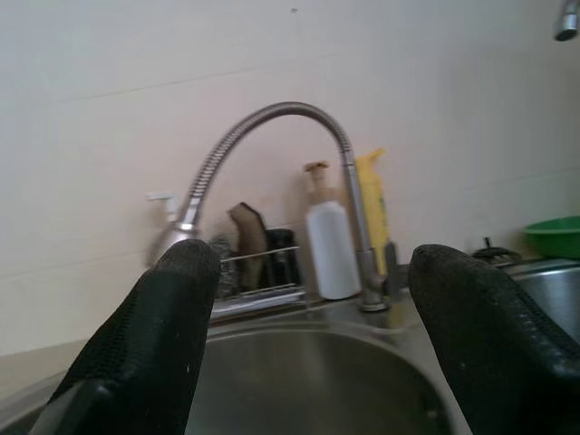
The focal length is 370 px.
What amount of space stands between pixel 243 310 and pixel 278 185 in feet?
0.625

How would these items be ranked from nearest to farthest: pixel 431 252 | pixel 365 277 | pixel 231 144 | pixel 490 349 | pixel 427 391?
pixel 490 349
pixel 431 252
pixel 427 391
pixel 231 144
pixel 365 277

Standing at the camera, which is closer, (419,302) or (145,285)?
(145,285)

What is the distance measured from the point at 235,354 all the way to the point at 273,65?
419mm

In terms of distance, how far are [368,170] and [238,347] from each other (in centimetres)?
29.4

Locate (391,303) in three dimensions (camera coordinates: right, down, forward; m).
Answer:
(0.112, 0.098, 0.418)

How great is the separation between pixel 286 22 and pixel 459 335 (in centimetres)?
59.4

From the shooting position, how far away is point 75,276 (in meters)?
0.547

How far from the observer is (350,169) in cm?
44.4

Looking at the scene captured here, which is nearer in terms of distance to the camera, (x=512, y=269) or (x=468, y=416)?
(x=468, y=416)

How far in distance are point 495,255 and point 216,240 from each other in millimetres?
396

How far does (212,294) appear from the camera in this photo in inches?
3.63

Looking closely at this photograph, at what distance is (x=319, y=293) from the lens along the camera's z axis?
54.3 cm

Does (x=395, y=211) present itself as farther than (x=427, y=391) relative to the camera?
Yes

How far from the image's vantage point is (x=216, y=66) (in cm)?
56.4

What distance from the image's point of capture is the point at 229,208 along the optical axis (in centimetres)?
55.6

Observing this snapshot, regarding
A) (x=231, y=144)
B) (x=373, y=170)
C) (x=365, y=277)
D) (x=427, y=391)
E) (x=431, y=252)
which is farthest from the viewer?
(x=373, y=170)

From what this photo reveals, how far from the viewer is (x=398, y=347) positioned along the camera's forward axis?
1.148 ft

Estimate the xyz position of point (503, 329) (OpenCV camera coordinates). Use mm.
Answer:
(36, 20, 64)

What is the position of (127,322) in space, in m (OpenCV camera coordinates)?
(-0.028, 0.018, 0.061)

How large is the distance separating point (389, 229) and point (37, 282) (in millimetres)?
532

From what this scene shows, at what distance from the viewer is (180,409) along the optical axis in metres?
0.070

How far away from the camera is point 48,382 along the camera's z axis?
1.311 feet
